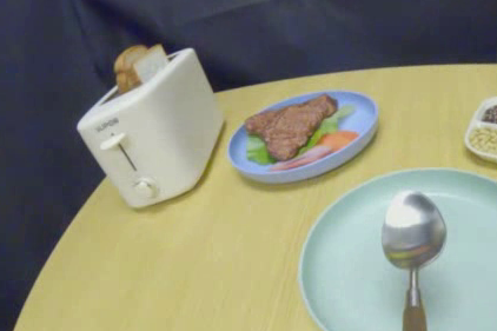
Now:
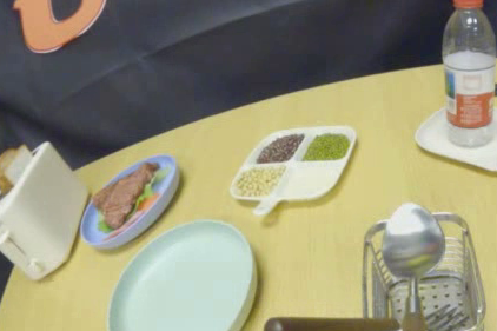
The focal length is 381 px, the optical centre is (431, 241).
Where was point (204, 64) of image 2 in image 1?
[382, 13]
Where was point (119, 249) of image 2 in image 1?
[291, 185]
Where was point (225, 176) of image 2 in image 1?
[447, 129]
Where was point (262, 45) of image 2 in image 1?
[452, 9]
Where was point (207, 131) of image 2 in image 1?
[387, 82]
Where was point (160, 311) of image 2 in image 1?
[381, 273]
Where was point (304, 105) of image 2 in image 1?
out of view
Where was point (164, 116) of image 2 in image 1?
[318, 59]
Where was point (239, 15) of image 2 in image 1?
out of view
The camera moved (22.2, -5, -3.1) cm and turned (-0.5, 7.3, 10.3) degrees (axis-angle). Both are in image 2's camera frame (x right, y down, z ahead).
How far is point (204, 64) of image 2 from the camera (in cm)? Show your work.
Match in image 1: (382, 13)
Lens distortion: too large to triangulate
Depth ≈ 61.3 cm
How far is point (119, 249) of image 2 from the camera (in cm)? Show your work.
Match in image 1: (291, 185)
Lens distortion: too large to triangulate
Depth ≈ 40.9 cm
